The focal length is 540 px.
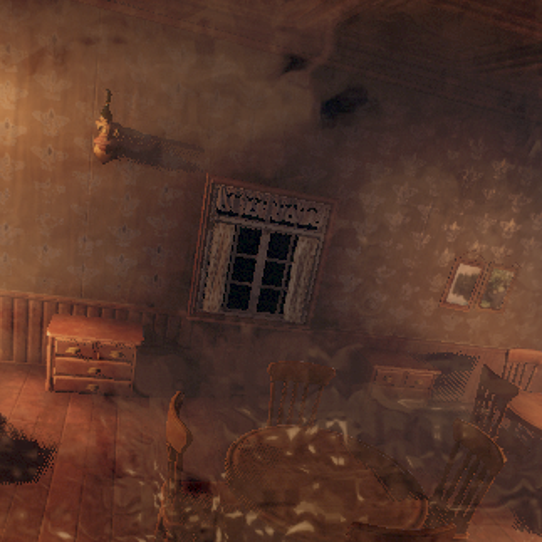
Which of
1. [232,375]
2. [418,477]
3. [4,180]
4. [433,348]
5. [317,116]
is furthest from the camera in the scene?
[433,348]

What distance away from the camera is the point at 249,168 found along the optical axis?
248 inches

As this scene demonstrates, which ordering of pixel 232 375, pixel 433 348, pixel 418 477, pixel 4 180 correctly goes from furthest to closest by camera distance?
pixel 433 348 → pixel 232 375 → pixel 4 180 → pixel 418 477

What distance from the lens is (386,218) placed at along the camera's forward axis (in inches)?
268

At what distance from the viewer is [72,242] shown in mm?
6006

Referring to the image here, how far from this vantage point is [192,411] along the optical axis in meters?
5.77

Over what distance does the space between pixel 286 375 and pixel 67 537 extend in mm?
2068

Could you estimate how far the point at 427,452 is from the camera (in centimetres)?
589

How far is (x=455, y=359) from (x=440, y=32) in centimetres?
431

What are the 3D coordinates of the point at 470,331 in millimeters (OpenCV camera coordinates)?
(2785, 884, 7493)

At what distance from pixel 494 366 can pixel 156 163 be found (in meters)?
5.37

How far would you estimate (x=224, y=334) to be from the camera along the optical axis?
6608 mm

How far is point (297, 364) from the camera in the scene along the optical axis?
443 cm

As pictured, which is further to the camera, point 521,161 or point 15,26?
point 521,161

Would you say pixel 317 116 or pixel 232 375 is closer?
pixel 317 116

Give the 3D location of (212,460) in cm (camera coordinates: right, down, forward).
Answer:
(-56, 181, 486)

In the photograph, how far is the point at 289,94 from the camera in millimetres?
6225

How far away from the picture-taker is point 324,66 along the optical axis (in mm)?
6204

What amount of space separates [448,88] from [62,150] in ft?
14.1

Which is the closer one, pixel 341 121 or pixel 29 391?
pixel 29 391

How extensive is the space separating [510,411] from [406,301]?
2.09m

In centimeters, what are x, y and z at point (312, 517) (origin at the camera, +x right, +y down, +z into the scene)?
(25, 148, 301)

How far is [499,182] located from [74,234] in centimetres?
515
